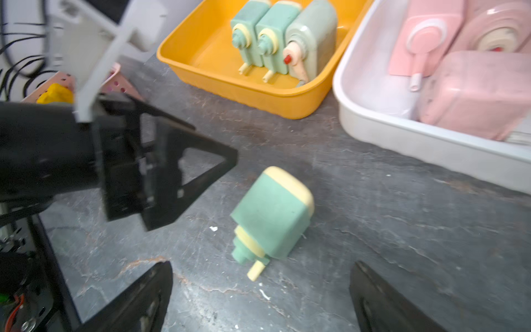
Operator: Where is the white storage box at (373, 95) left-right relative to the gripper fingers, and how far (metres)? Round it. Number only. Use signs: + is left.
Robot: -0.16
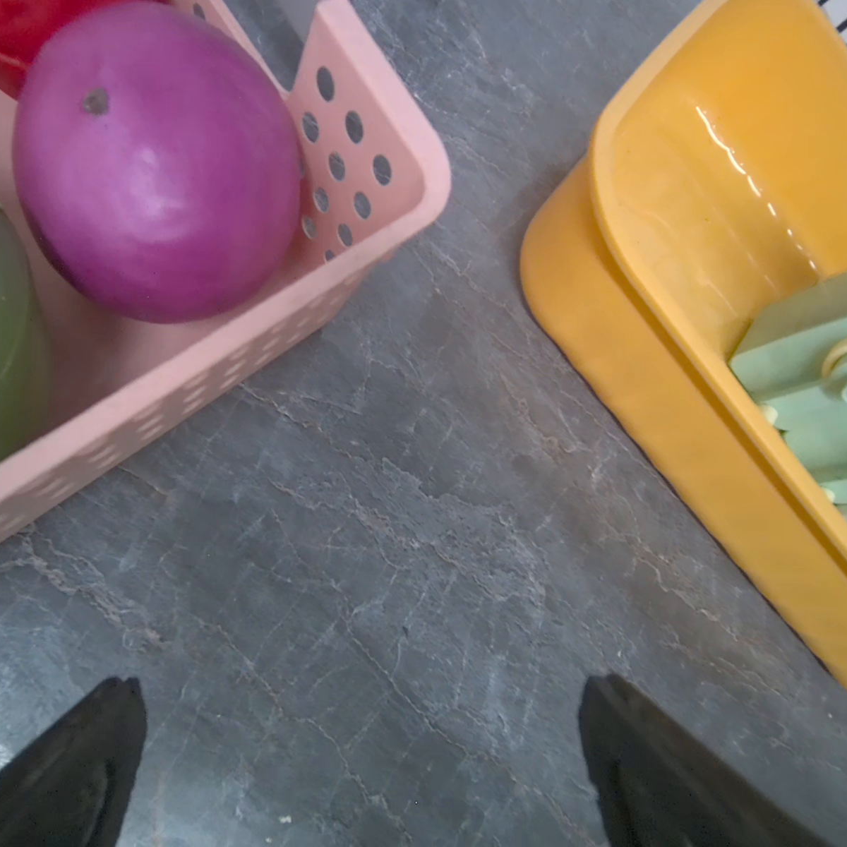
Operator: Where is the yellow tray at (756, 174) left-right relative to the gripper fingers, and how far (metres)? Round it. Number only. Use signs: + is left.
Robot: -0.27
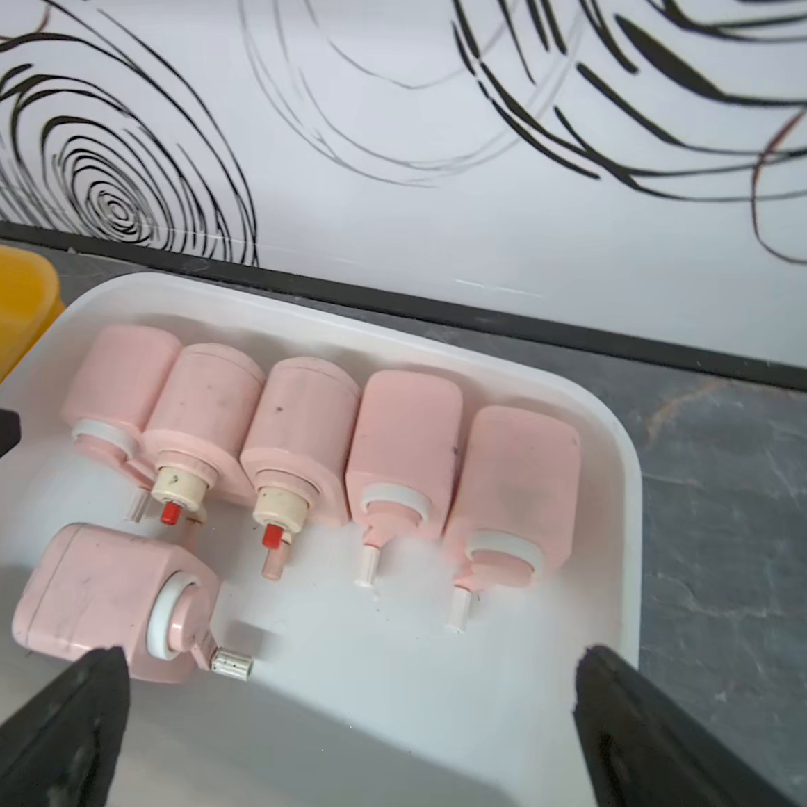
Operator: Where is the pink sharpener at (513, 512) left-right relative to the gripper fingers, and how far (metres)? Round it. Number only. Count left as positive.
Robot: -0.07
